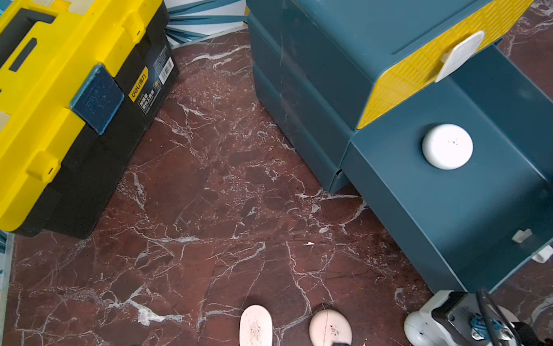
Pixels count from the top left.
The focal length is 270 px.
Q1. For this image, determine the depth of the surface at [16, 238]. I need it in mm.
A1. 387 mm.

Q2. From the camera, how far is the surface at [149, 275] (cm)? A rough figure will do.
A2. 37 cm.

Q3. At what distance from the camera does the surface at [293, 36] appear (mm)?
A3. 286 mm.

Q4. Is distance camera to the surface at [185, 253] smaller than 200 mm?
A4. Nope.

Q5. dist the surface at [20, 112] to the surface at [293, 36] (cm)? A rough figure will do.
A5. 30 cm.

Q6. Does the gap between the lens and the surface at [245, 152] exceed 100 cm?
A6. Nope.

